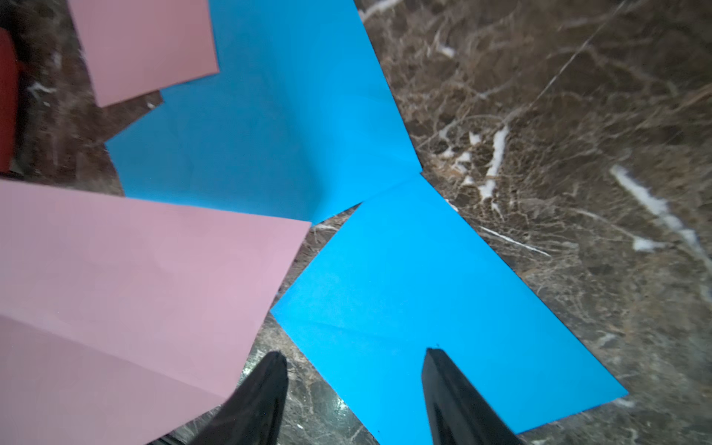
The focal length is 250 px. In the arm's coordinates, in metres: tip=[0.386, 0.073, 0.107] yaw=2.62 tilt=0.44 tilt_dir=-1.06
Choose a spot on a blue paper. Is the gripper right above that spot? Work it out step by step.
Blue paper: at (406, 284)
Going straight down, the gripper lands at: (405, 263)
Gap right in the image ≈ 0.002 m
Gap up in the image ≈ -0.016 m
Image right, in the arm's axes = (cos(yaw), sin(yaw)) = (cos(2.62), sin(2.62)) = (-0.867, 0.498)
Image up, in the arm's axes = (-sin(yaw), cos(yaw)) = (-0.498, -0.867)
Move = gap right · image right + gap up · image up = 0.002 · (-0.867, 0.498) + (-0.016) · (-0.498, -0.867) = (0.006, 0.015) m
Target = tip + move = (0.386, 0.073) + (0.006, 0.015) = (0.392, 0.088) m
Length of the move = √(0.006² + 0.015²) = 0.016 m
Lined up (within 0.02 m)? 0.016 < 0.02, so yes
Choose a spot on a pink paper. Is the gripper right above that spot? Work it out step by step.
Pink paper: at (147, 40)
Going straight down, the gripper lands at: (405, 263)
Gap right in the image ≈ -0.247 m
Gap up in the image ≈ 0.166 m
Image right, in the arm's axes = (cos(yaw), sin(yaw)) = (cos(2.62), sin(2.62)) = (-0.867, 0.498)
Image up, in the arm's axes = (-sin(yaw), cos(yaw)) = (-0.498, -0.867)
Move = gap right · image right + gap up · image up = -0.247 · (-0.867, 0.498) + 0.166 · (-0.498, -0.867) = (0.131, -0.267) m
Target = tip + move = (0.386, 0.073) + (0.131, -0.267) = (0.517, -0.194) m
Length of the move = √(0.131² + (-0.267)²) = 0.297 m
Lined up (within 0.02 m)? 0.297 ≥ 0.02, so no
